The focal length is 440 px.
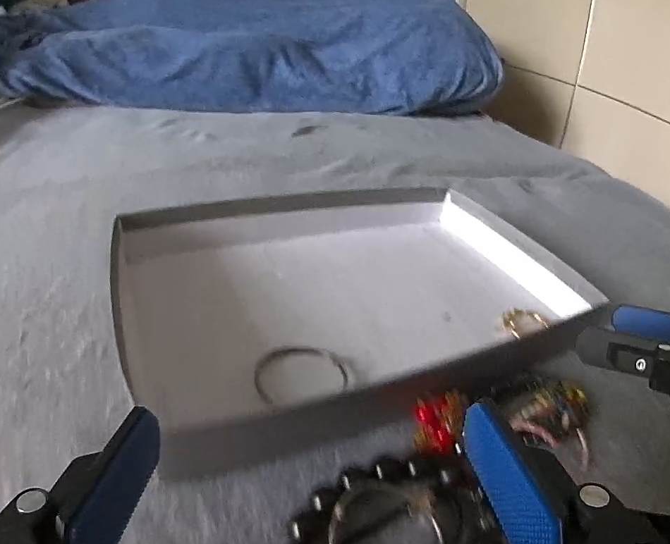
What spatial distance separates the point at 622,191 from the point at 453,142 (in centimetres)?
34.4

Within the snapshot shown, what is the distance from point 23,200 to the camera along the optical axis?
361 mm

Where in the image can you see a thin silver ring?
(304, 375)

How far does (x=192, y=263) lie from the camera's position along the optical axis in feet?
0.96

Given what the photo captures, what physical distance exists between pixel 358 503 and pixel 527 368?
0.14 meters

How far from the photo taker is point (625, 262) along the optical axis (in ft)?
1.36

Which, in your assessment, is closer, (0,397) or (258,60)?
(0,397)

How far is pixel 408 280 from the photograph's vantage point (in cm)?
31.0

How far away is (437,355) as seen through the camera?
244 millimetres

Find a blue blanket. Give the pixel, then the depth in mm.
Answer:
(244, 48), 887 mm

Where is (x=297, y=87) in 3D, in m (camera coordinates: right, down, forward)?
(-0.081, -0.427, 0.935)

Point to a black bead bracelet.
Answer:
(385, 541)

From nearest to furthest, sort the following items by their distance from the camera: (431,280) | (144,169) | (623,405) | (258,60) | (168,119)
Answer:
(623,405), (431,280), (144,169), (168,119), (258,60)

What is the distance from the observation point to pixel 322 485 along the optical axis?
6.44 inches

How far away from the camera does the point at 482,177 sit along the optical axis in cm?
60.9

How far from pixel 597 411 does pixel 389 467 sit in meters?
0.14

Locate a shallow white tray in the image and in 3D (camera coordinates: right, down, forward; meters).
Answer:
(244, 449), at (-0.035, 0.069, 0.156)

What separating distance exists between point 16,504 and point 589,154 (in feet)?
5.64

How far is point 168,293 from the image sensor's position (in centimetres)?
26.0

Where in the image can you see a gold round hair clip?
(522, 323)

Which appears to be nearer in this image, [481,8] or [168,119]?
[168,119]

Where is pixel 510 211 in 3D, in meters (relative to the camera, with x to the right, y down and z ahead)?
(0.209, -0.073, 0.486)

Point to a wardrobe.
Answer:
(667, 41)
